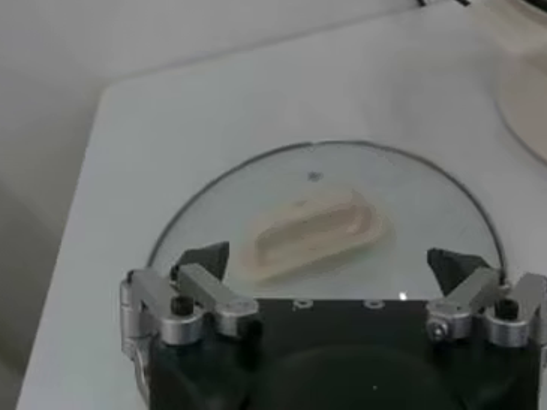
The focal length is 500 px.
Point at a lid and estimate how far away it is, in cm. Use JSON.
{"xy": [385, 208], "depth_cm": 41.1}
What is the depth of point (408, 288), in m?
0.350
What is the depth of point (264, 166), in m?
0.480
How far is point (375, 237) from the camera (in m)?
0.365
